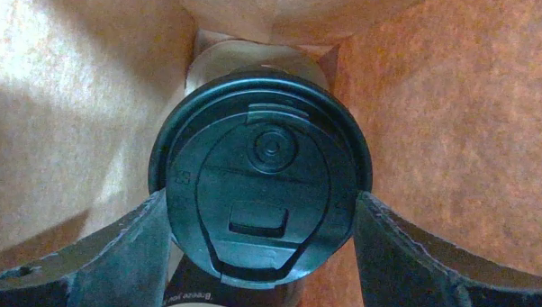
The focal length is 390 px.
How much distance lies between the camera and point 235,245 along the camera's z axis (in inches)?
5.65

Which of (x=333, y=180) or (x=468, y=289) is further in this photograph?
(x=333, y=180)

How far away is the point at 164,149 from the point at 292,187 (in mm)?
48

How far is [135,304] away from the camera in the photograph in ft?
0.329

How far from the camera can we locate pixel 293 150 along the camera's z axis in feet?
0.447

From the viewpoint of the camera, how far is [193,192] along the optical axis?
0.138m

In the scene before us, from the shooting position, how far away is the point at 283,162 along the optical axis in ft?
0.448

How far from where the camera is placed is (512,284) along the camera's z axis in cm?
6.4

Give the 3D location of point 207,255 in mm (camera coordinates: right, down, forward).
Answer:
(-23, 38, 143)

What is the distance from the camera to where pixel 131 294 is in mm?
98

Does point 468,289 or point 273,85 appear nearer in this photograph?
point 468,289

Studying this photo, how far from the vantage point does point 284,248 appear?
0.144 metres

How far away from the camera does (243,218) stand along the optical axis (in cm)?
14.1

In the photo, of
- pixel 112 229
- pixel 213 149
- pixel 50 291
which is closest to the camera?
pixel 50 291

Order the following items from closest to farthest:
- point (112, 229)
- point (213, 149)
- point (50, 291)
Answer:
point (50, 291) → point (112, 229) → point (213, 149)

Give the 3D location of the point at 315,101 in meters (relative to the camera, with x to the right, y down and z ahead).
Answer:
(0.016, -0.018, 0.138)

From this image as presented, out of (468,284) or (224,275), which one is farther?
(224,275)

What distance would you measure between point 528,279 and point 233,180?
0.092 meters

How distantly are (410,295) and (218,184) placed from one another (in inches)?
2.91

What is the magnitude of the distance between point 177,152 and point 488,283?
0.101m

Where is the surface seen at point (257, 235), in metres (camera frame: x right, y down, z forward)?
(-0.005, 0.030, 0.143)

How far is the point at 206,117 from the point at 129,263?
0.057 meters

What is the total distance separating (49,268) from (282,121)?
3.25 inches
